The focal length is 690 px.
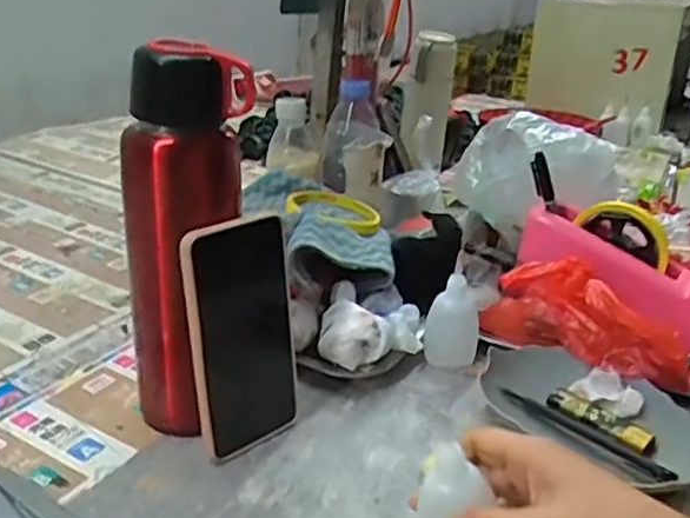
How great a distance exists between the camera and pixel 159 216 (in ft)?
1.463

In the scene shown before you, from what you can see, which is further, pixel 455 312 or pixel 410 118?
pixel 410 118

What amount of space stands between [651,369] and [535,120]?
26.3cm

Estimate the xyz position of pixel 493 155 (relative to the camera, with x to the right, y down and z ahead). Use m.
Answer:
(0.150, -0.104, 0.689)

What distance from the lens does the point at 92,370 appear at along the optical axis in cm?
57.3

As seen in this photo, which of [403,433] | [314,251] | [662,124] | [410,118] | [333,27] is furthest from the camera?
[662,124]

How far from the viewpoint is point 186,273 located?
428 millimetres

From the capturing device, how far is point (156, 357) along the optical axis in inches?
19.25

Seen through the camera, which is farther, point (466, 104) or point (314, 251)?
point (466, 104)

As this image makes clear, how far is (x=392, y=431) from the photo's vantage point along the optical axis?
1.676ft

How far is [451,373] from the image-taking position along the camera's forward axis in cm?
58.4

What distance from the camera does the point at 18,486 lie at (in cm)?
42.0

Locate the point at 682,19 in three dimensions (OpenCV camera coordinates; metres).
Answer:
(0.620, -0.440, 1.252)

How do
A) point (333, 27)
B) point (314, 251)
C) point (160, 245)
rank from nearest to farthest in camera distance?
point (160, 245) → point (314, 251) → point (333, 27)

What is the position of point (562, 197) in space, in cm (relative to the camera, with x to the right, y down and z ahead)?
(21.9, -6.2, 69.3)

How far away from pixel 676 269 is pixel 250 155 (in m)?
0.677

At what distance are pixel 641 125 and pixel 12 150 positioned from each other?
3.691ft

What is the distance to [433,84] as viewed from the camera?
1000 millimetres

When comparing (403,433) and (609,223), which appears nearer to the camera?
(403,433)

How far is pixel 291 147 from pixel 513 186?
244 mm

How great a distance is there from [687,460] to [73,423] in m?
0.439

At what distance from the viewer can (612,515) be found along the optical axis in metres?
0.327

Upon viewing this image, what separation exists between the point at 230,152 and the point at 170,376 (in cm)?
16.4
